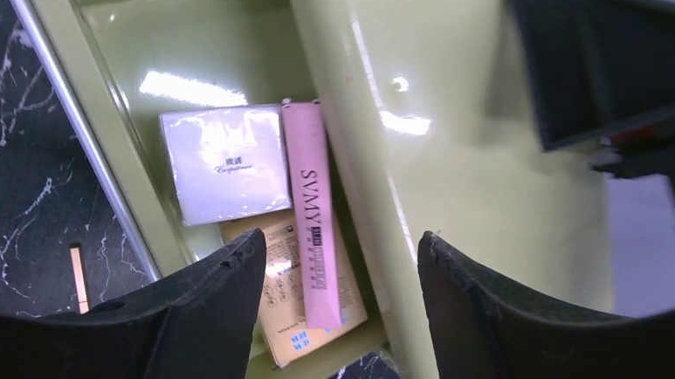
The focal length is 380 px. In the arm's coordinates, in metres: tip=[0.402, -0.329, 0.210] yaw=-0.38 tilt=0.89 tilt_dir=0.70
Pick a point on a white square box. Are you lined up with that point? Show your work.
White square box: pixel (226, 163)
Spot straight below the gripper: (276, 212)
Error right in the picture ≈ -0.028 m
Error up in the picture ≈ 0.027 m
Picture right, in the arm's axes = (cos(yaw), sin(yaw)) = (cos(-0.38), sin(-0.38)) = (0.929, -0.371)
Picture up, in the arm's axes = (-sin(yaw), cos(yaw)) = (0.371, 0.929)
Move = error right × picture right + error up × picture up = -0.028 × (0.929, -0.371) + 0.027 × (0.371, 0.929) = (-0.016, 0.035) m
Target = tip + move = (0.402, -0.329) + (-0.016, 0.035) = (0.386, -0.294) m
Length of the move = √((-0.016)² + 0.035²) = 0.038 m
Lined up (within 0.02 m)? 0.038 ≥ 0.02, so no
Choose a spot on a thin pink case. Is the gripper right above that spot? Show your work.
Thin pink case: pixel (314, 226)
Spot straight below the gripper: (276, 212)
Error right in the picture ≈ 0.012 m
Error up in the picture ≈ -0.006 m
Picture right, in the arm's axes = (cos(yaw), sin(yaw)) = (cos(-0.38), sin(-0.38)) = (0.929, -0.371)
Picture up, in the arm's axes = (-sin(yaw), cos(yaw)) = (0.371, 0.929)
Move = error right × picture right + error up × picture up = 0.012 × (0.929, -0.371) + (-0.006) × (0.371, 0.929) = (0.009, -0.010) m
Target = tip + move = (0.402, -0.329) + (0.009, -0.010) = (0.411, -0.339) m
Length of the move = √(0.009² + (-0.010)²) = 0.013 m
Lined up (within 0.02 m)? 0.013 < 0.02, so yes
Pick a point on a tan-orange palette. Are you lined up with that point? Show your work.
Tan-orange palette: pixel (280, 282)
Spot straight below the gripper: (276, 212)
Error right in the picture ≈ 0.003 m
Error up in the picture ≈ -0.043 m
Picture right, in the arm's axes = (cos(yaw), sin(yaw)) = (cos(-0.38), sin(-0.38)) = (0.929, -0.371)
Picture up, in the arm's axes = (-sin(yaw), cos(yaw)) = (0.371, 0.929)
Move = error right × picture right + error up × picture up = 0.003 × (0.929, -0.371) + (-0.043) × (0.371, 0.929) = (-0.013, -0.041) m
Target = tip + move = (0.402, -0.329) + (-0.013, -0.041) = (0.389, -0.370) m
Length of the move = √((-0.013)² + (-0.041)²) = 0.043 m
Lined up (within 0.02 m)? 0.043 ≥ 0.02, so no
